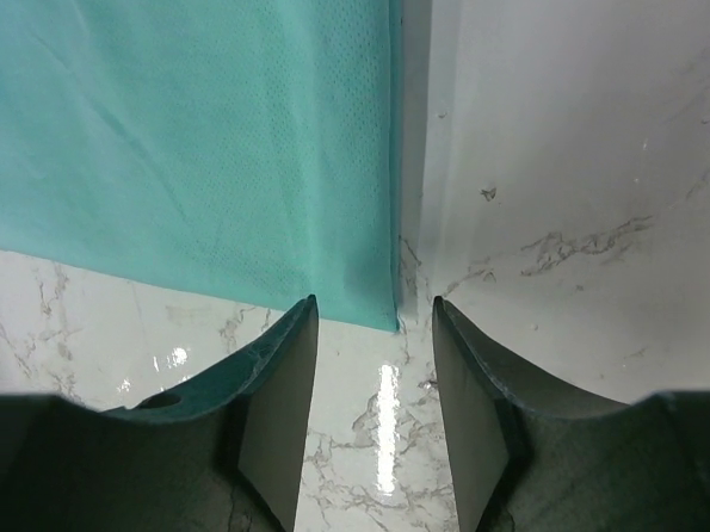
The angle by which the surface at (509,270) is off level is 0 deg.
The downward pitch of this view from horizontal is 53 deg.
